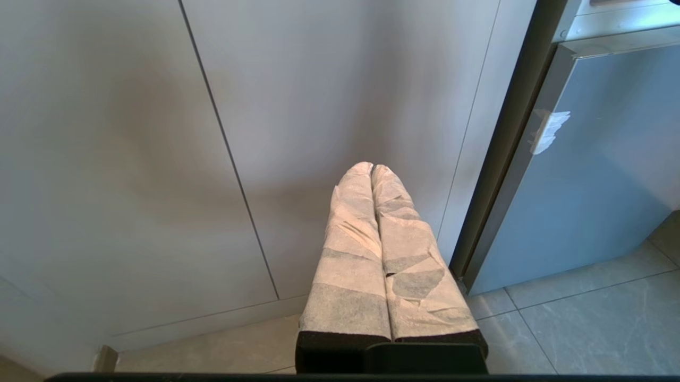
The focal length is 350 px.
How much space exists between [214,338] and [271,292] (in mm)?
248

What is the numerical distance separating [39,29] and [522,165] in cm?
78.9

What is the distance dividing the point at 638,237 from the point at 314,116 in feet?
3.692

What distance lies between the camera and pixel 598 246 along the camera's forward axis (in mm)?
1054

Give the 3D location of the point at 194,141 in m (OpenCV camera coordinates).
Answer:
(-0.225, -0.082, 0.550)

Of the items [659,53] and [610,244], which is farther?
[610,244]

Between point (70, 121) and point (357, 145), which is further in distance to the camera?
point (357, 145)

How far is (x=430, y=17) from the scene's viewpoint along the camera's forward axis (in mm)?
508

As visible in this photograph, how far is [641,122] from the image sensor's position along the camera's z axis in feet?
2.249

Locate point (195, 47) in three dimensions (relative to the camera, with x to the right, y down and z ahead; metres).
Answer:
(-0.186, -0.191, 0.456)

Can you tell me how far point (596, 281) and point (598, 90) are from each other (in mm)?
809

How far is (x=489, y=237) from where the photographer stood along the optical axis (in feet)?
2.919

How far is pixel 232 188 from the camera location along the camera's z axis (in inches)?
25.11

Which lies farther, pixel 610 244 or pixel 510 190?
pixel 610 244

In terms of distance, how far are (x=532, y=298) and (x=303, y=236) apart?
0.795 metres

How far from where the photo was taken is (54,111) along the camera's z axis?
0.461m

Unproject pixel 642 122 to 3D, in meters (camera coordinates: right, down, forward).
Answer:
(0.603, -0.140, 0.687)

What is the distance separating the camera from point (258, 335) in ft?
3.343

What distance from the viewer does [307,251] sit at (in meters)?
0.842

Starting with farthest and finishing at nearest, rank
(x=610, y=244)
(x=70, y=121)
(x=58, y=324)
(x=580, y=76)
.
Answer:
(x=610, y=244) → (x=58, y=324) → (x=580, y=76) → (x=70, y=121)

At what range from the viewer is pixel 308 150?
625 millimetres

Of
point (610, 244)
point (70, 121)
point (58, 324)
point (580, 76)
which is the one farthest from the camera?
point (610, 244)

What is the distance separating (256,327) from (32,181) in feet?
2.273
